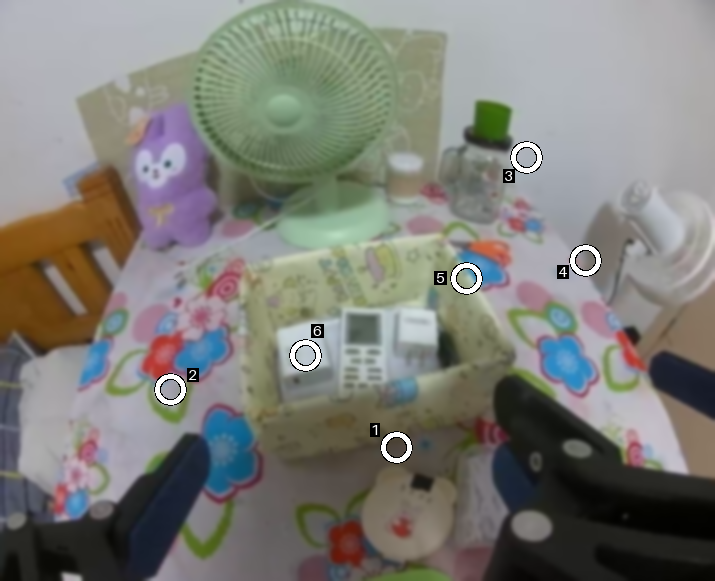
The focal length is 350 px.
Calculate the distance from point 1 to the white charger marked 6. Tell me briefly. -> It comes to 4.6 inches.
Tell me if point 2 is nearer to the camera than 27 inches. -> Yes.
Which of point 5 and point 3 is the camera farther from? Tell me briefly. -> Point 3 sits farther back.
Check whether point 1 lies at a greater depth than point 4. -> No.
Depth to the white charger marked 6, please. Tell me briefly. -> Roughly 12.3 inches from the viewpoint.
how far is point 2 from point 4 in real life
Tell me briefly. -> The distance is about 39.2 inches.
